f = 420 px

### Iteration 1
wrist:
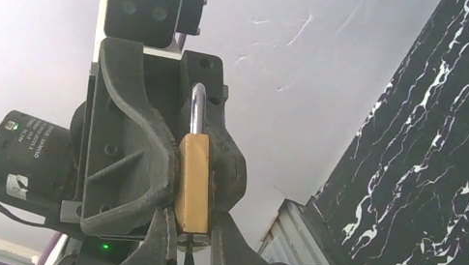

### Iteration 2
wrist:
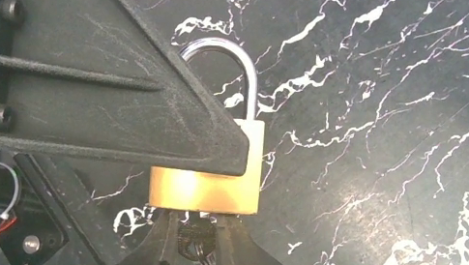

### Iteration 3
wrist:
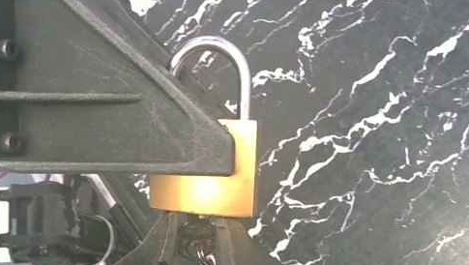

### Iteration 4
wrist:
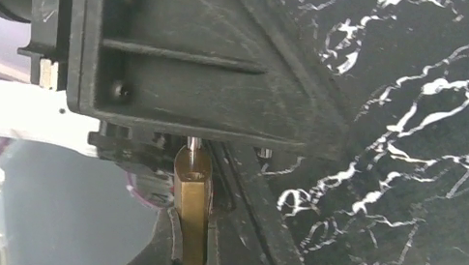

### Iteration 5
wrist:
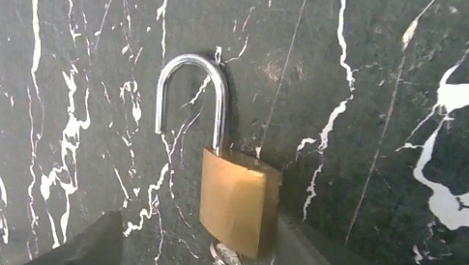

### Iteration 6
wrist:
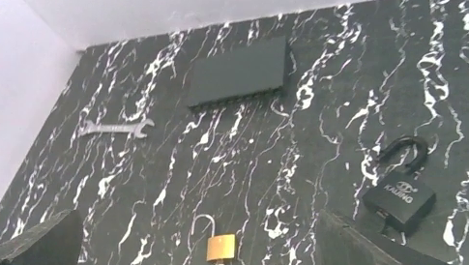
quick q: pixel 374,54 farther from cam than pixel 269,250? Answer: yes
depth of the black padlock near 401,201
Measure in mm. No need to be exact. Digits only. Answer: 430
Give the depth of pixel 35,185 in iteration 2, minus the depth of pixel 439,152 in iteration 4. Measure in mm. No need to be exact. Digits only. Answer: 92
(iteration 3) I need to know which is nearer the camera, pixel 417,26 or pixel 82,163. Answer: pixel 82,163
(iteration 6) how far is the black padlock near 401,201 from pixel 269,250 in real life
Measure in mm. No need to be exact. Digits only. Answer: 155
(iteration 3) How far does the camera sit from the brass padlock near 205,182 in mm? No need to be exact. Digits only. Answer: 132
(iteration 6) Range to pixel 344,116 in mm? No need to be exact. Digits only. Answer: 558
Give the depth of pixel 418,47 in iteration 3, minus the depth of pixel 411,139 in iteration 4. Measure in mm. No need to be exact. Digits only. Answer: 65
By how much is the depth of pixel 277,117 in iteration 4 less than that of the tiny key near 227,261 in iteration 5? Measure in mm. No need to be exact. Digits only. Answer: 45
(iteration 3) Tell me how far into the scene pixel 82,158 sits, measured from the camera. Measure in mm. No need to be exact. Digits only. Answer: 133
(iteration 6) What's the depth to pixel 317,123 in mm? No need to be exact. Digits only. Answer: 567
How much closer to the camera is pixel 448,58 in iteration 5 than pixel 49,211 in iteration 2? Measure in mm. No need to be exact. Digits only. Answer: 338
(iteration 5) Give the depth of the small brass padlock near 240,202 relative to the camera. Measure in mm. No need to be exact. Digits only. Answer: 144
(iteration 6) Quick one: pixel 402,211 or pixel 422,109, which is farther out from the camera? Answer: pixel 422,109
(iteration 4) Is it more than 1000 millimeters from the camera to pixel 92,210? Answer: no
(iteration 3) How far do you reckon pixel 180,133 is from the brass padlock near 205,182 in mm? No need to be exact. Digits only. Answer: 18
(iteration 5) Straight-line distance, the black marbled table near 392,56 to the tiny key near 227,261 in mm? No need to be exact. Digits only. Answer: 107
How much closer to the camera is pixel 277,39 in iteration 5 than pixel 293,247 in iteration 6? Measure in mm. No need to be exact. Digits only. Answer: 341
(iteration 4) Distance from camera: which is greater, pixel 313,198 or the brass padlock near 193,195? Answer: pixel 313,198
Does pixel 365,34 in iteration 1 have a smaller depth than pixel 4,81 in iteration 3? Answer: no
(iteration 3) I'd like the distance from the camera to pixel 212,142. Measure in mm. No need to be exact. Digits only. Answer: 126
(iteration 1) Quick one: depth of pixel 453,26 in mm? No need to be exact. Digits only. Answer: 579
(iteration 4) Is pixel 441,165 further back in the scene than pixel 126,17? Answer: yes
